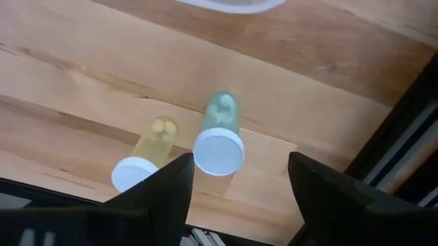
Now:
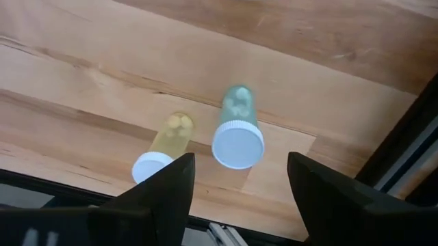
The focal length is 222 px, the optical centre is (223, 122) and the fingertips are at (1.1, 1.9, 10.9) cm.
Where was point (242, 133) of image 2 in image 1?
[223, 141]
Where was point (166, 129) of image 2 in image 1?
[150, 133]
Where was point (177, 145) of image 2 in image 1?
[160, 150]
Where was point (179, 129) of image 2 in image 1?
[163, 134]
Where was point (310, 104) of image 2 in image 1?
[292, 113]
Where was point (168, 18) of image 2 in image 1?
[156, 25]
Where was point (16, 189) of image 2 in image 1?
out of view
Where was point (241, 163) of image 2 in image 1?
[222, 170]
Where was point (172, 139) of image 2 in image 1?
[155, 144]
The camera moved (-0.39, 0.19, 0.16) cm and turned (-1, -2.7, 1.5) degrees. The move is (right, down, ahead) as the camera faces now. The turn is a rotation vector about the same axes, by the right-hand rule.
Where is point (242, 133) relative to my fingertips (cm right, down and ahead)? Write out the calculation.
In image 1: (223, 141)
Lens distortion: small
With the camera's turn undone = (223, 141) rotated by (1, 2.7, -1.5) degrees = (234, 137)
Disparity in x = 234 - 242 = -8 px, too small to triangulate
Estimated depth ~ 10.6 cm
Right of the camera = (x - centre x) * depth / focal length = (242 - 223) * 10.6 / 222 = 0.9 cm
Down from the camera = (y - centre y) * depth / focal length = (133 - 122) * 10.6 / 222 = 0.5 cm
Offset = (right, down, depth) - fingertips = (0.9, 0.5, 10.6) - (1.1, 1.9, 10.9) = (-0.2, -1.4, -0.3) cm
Is that point where the fingertips would close? maybe
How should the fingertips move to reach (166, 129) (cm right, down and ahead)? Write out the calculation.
In image 1: (150, 133)
Lens distortion: small
With the camera's turn undone = (150, 133) rotated by (1, 2.7, -1.5) degrees = (162, 131)
Disparity in x = 162 - 166 = -4 px, too small to triangulate
Estimated depth ~ 16.4 cm
Right of the camera = (x - centre x) * depth / focal length = (166 - 223) * 16.4 / 222 = -4.2 cm
Down from the camera = (y - centre y) * depth / focal length = (129 - 122) * 16.4 / 222 = 0.5 cm
Offset = (right, down, depth) - fingertips = (-4.2, 0.5, 16.4) - (1.1, 1.9, 10.9) = (-5.3, -1.4, 5.5) cm
Is that point where the fingertips would close? no
